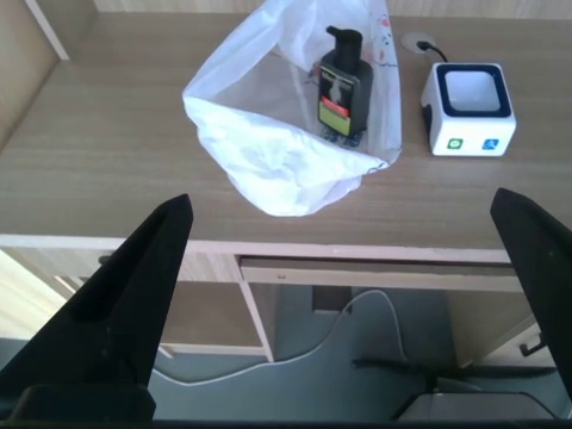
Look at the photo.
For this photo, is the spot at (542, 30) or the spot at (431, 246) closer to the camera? The spot at (431, 246)
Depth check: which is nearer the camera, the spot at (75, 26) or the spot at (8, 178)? The spot at (8, 178)
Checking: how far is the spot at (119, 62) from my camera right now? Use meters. 0.643 m
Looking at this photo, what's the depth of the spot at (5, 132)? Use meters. 0.571 m
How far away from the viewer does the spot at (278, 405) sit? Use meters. 0.996 m
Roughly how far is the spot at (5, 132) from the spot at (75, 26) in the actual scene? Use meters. 0.217 m
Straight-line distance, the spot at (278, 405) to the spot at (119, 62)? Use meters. 0.850 m
